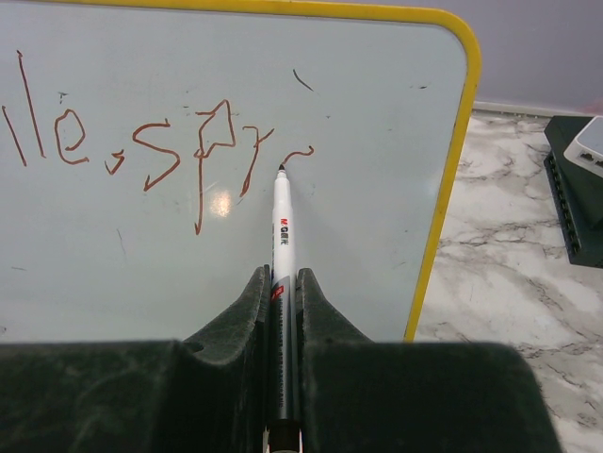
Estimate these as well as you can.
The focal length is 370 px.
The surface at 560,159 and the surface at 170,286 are 0.456 meters apart.
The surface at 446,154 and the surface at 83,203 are 0.209 meters apart.
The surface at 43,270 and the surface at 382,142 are 0.246 meters apart.
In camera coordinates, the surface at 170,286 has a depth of 0.247 meters.
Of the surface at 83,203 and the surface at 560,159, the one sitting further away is the surface at 560,159.
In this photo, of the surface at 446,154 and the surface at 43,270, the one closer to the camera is the surface at 446,154.
